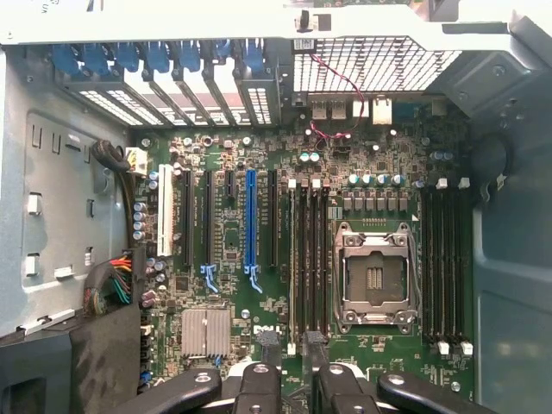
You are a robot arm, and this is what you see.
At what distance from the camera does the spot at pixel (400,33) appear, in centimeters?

About 17.7 centimeters.

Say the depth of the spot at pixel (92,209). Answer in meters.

Roughly 0.275 meters from the viewpoint.

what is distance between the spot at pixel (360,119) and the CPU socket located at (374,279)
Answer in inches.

roughly 5.8 inches

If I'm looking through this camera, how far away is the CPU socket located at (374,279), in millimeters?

Roughly 316 millimeters.

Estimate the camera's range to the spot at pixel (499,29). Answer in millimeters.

Roughly 191 millimeters from the viewpoint.

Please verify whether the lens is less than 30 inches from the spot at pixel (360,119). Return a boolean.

True

